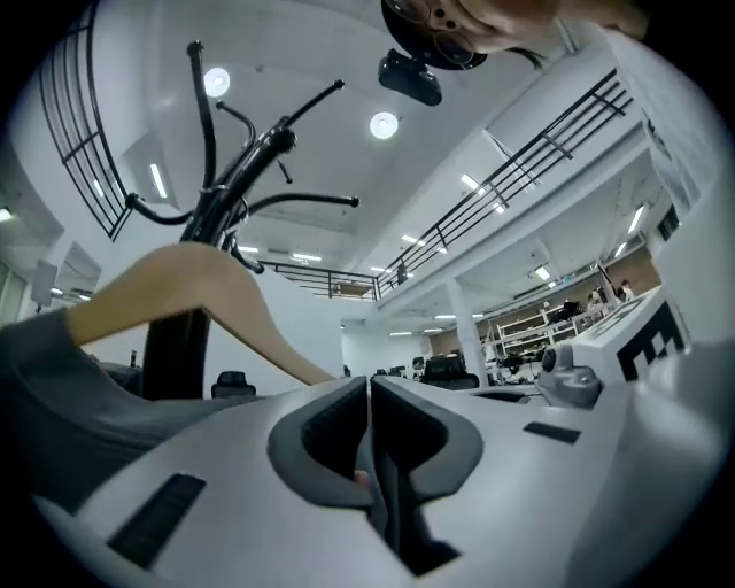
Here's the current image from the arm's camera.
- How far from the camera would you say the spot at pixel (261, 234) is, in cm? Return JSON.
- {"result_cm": 527.8}
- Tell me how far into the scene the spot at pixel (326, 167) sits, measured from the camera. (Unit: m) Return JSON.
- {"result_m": 3.776}
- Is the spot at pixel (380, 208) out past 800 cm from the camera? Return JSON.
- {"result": false}
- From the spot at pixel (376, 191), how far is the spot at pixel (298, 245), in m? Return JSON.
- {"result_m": 3.410}
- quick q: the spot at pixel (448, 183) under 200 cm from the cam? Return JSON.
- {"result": false}
